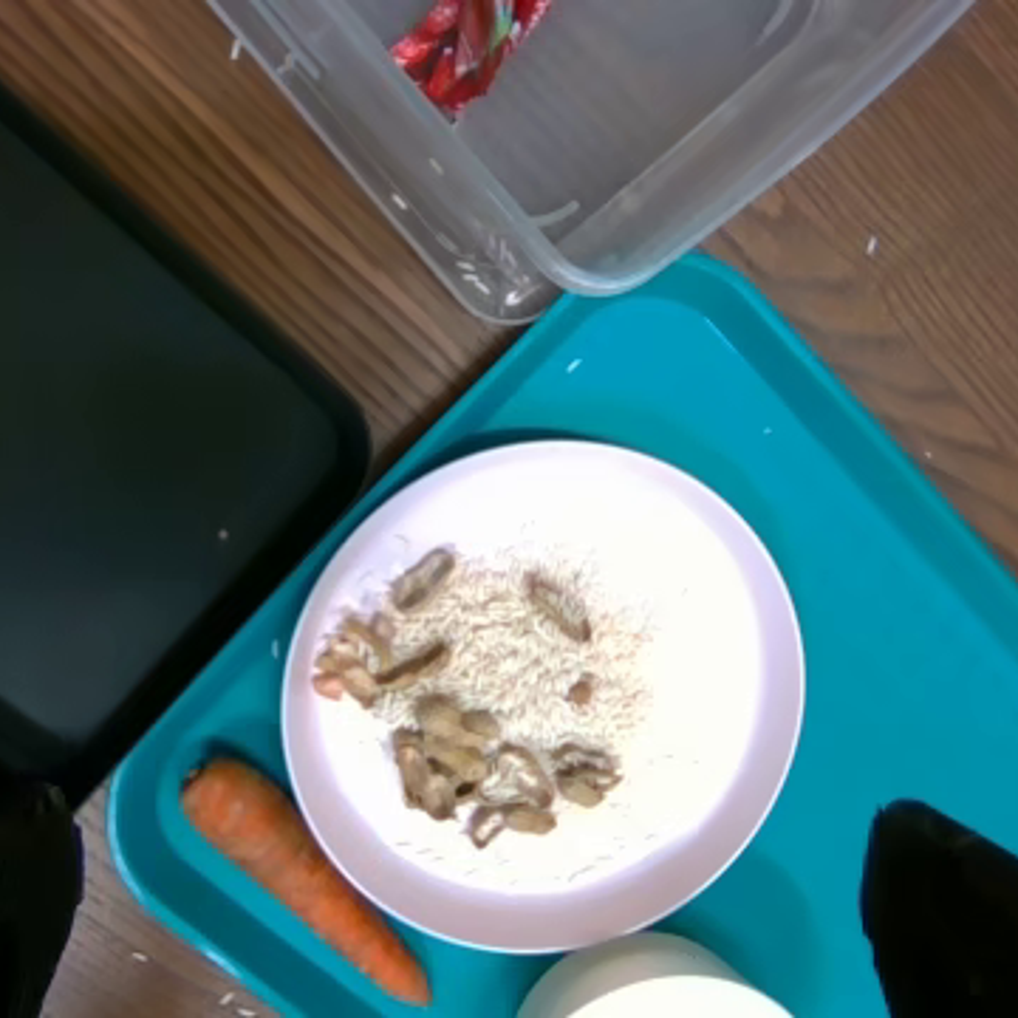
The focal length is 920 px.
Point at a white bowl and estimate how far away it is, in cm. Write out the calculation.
Location: (581, 496)
Edge pixels: (284, 697), (801, 697)
Apparent span = 801 - 284 = 517 px
Physical span ≈ 18.6 cm
Depth = focal length × physical span / apparent span = 920 × 18.6 / 517 = 33.1 cm
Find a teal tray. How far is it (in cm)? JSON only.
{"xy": [965, 719], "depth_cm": 36.9}
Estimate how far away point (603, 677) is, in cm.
33.2
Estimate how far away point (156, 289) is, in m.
0.303
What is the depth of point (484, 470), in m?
0.317
